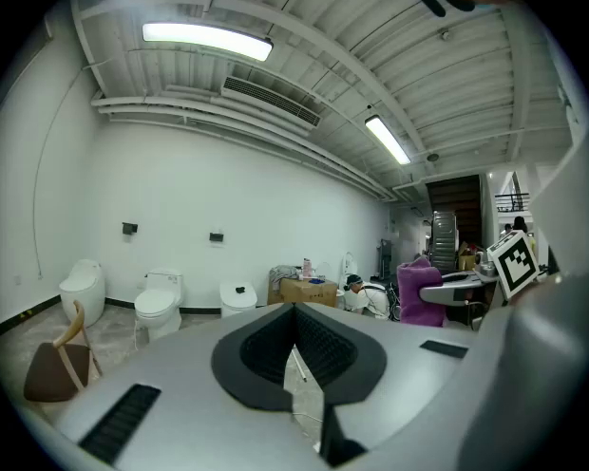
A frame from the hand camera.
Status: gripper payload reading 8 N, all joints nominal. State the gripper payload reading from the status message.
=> 8 N
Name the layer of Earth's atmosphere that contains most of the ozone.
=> The stratosphere
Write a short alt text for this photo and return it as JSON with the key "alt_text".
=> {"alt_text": "Fisheye view of a white-walled room with several toilets along the wall, a wooden chair and a cardboard box"}
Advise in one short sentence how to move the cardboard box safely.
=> Clear the items off the top first, then support the box from underneath with both hands.
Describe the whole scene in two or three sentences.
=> A wide fisheye view shows an indoor space with white walls, exposed ceiling pipes and bright rectangular lights. Toilets stand along the wall on the left, with a chair nearby and a cardboard box further right. A purple seat and a black-and-white square marker are on the right, and grey gripper parts fill the foreground.
what is distance of the point at pixel [411, 280] to the camera
=> Approximately 0.2 metres.
Next, the distance between the spot at pixel [320, 224] and the point at pixel [411, 280].
=> Approximately 2.4 metres.
